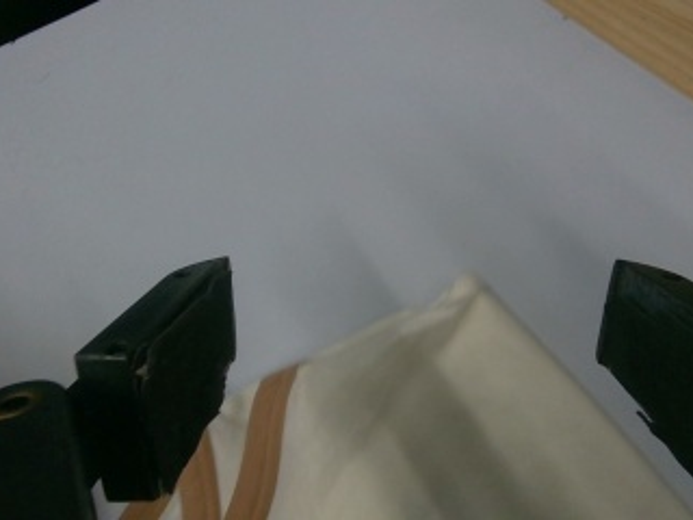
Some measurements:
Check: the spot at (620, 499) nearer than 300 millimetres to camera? Yes
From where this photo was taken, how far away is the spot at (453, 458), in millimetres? Approximately 140 millimetres
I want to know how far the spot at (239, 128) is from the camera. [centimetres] Approximately 22.3 centimetres
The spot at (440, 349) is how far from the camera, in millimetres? Approximately 156 millimetres
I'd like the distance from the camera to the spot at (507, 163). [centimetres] Approximately 18.7 centimetres
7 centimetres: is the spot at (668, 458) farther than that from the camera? Yes
